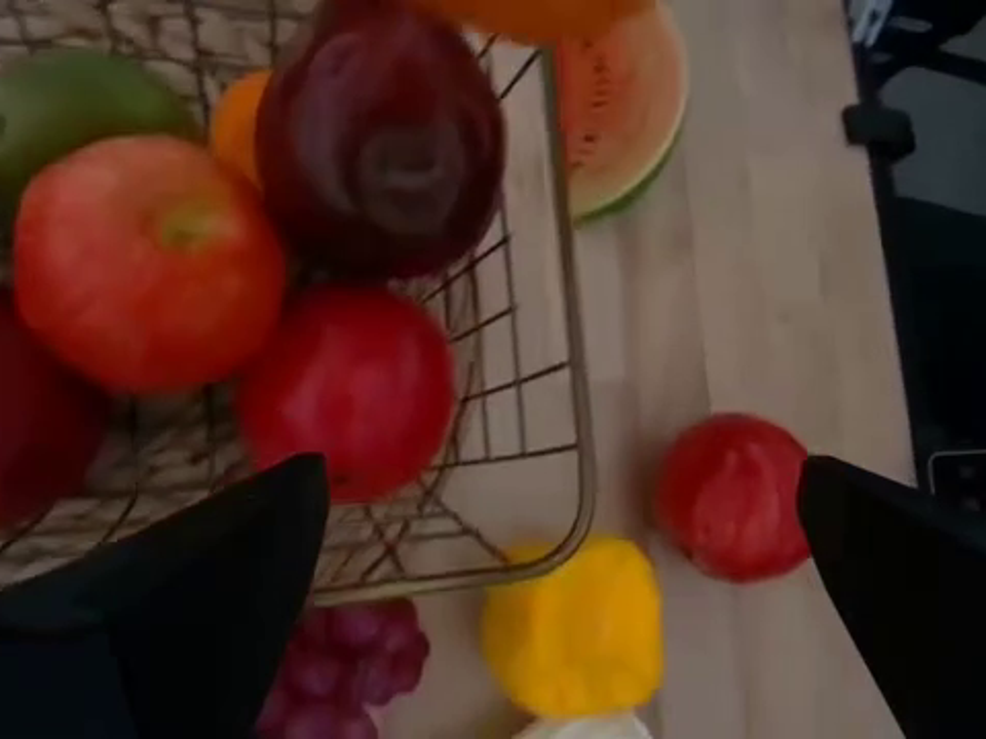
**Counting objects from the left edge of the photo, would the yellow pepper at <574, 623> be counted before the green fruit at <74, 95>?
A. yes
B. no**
B

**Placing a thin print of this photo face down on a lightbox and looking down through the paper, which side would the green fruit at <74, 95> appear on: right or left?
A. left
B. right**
B

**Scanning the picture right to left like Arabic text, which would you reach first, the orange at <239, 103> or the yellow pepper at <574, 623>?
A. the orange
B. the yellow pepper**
B

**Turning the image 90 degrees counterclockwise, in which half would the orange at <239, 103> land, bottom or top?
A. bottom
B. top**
A

